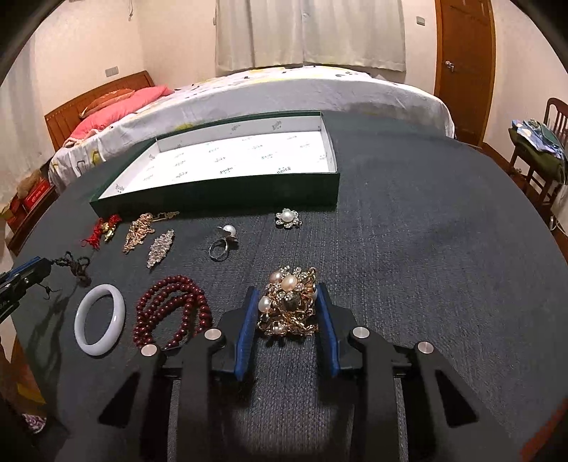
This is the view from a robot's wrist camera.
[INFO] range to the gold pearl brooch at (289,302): 0.118 m.
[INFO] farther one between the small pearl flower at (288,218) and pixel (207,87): Pixel (207,87).
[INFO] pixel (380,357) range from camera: 0.063 m.
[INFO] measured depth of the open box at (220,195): 0.197 m.
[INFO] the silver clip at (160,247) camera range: 0.174 m.
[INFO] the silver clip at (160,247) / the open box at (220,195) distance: 0.075 m.
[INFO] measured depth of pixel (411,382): 0.056 m.
